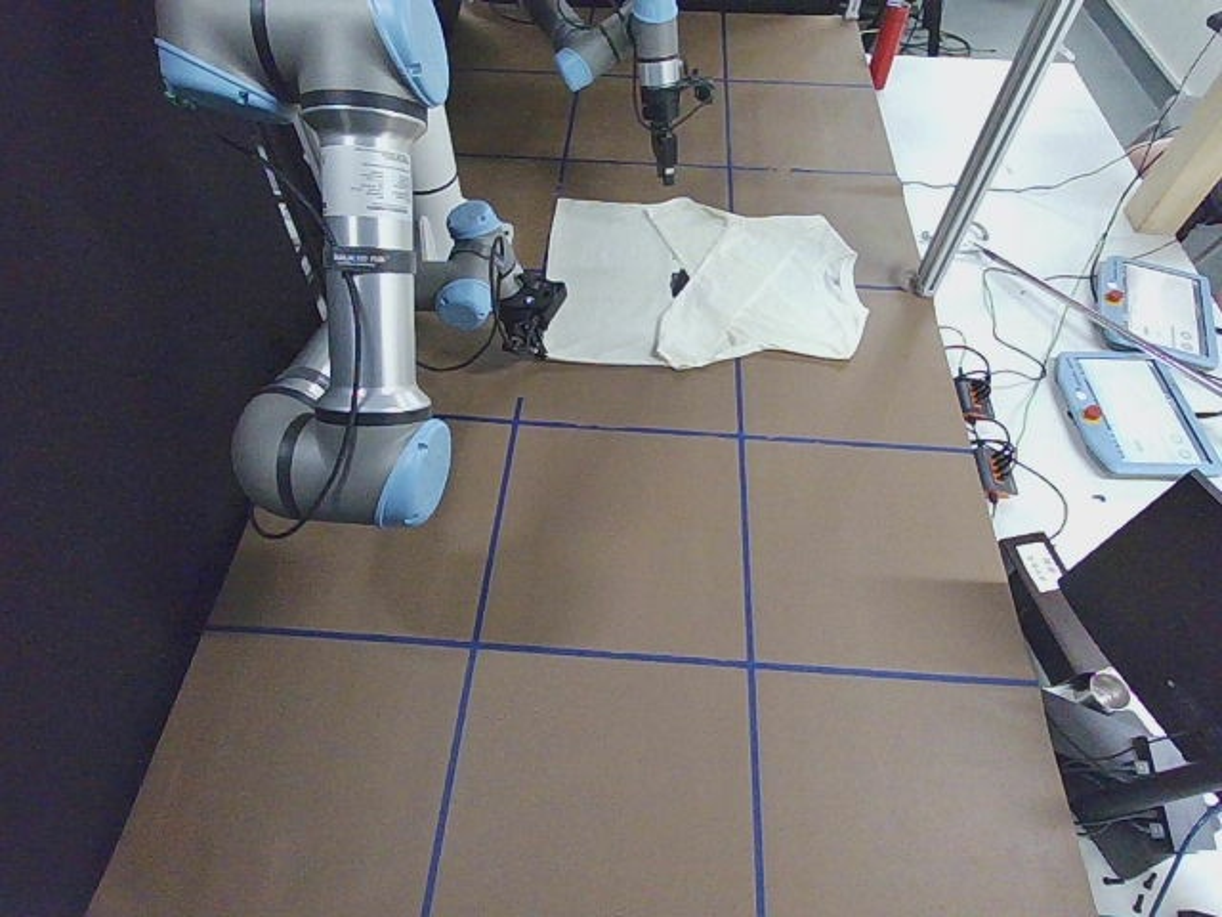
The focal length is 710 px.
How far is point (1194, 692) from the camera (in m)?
0.86
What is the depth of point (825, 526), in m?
1.14
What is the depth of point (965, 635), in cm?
103.2
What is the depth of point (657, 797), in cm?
90.6
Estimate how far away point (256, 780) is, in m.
0.92
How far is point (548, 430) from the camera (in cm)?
124.1
